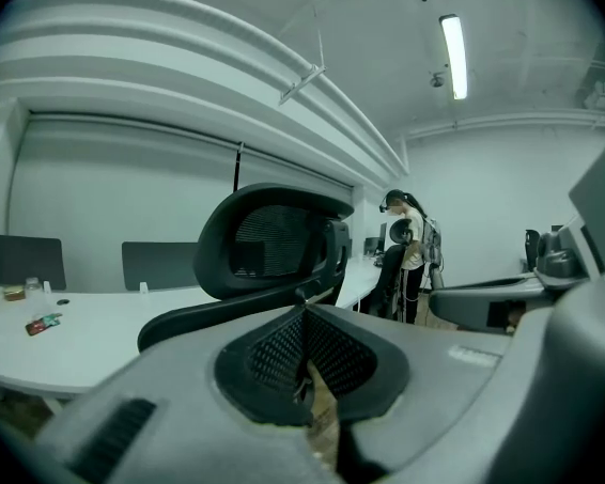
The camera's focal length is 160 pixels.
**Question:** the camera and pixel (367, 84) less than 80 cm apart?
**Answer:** Nope.

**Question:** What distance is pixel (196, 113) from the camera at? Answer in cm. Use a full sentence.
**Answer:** The distance between the lens and pixel (196, 113) is 71.4 cm.

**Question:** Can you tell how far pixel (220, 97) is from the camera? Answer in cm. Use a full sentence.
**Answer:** The camera sees pixel (220, 97) at a depth of 74.7 cm.

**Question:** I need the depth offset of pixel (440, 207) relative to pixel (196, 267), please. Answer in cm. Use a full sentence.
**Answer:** Seen from the camera, pixel (440, 207) lies further off than pixel (196, 267) by about 184.7 cm.

